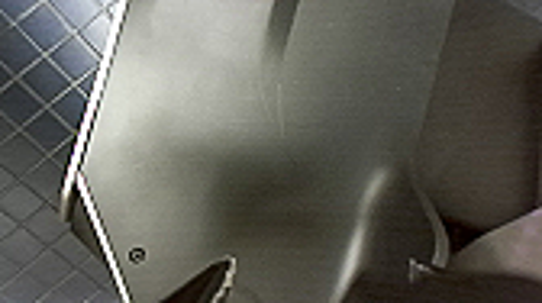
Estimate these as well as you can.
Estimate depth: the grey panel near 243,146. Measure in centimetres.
19cm
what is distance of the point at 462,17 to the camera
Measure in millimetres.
284mm
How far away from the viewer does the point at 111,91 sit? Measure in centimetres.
17cm
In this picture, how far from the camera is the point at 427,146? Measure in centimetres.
26cm
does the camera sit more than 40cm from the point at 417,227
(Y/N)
N
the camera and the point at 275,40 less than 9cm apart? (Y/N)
N
